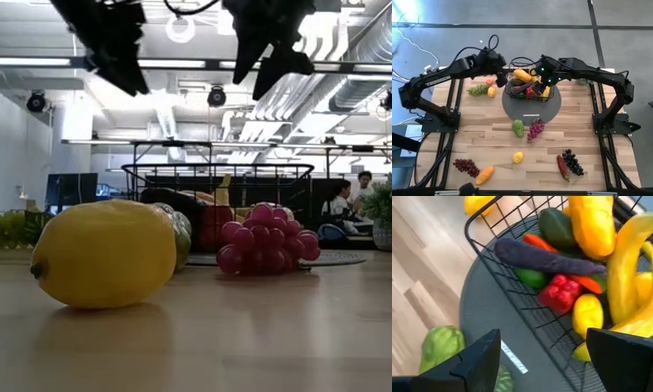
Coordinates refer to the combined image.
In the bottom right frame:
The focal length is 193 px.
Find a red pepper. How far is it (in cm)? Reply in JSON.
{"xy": [558, 294], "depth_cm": 27.8}
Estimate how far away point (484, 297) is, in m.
0.365
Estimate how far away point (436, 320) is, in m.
0.375
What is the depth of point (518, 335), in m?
0.347
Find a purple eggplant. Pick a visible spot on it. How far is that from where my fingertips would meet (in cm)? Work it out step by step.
Where the fingertips would meet: at (545, 336), depth ≈ 10.9 cm
Purple eggplant: at (547, 258), depth ≈ 26.8 cm
Ahead = object depth - fingertip depth = 26.8 - 10.9 = 15.9 cm
Right of the fingertips ≈ 1.7 cm
Down from the fingertips ≈ -8.1 cm
Total distance = sqrt(ahead^2 + right^2 + down^2) = sqrt(15.9^2 + 1.7^2 + (-8.1)^2) = 17.9 cm
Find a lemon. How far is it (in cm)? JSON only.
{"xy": [588, 312], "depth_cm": 29.2}
